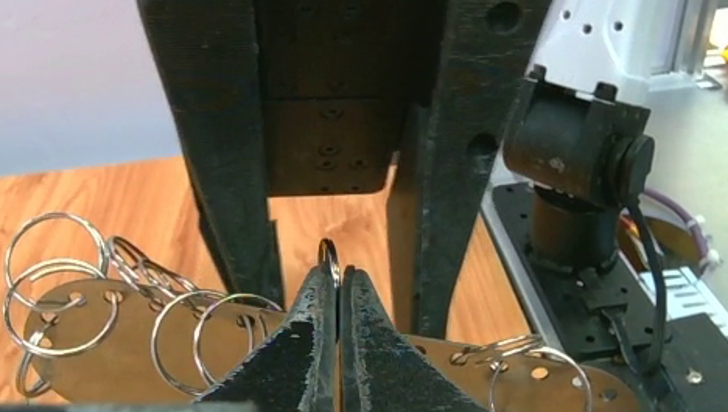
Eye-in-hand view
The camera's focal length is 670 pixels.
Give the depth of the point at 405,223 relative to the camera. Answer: The point at 405,223 appears at a camera distance of 17.8 cm.
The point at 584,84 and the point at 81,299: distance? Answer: The distance separating the point at 584,84 and the point at 81,299 is roughly 34.7 cm.
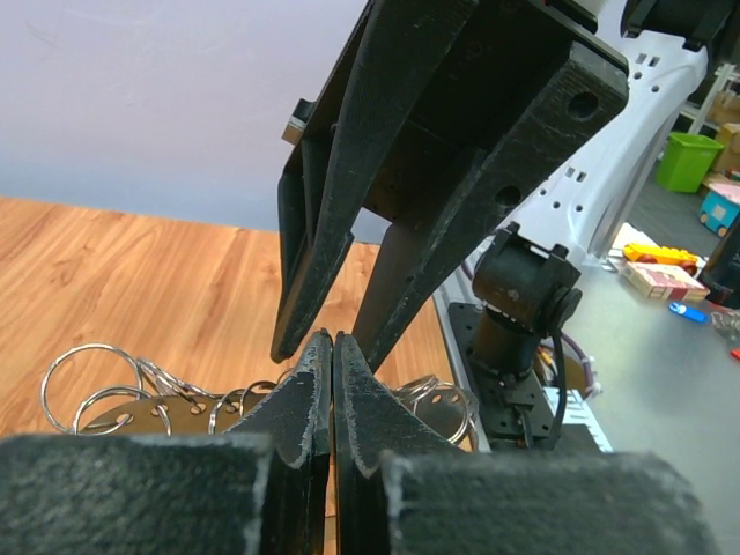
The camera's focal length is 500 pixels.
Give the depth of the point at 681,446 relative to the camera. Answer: The point at 681,446 appears at a camera distance of 48.9 cm.
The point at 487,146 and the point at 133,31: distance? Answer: The distance separating the point at 487,146 and the point at 133,31 is roughly 63.6 cm.
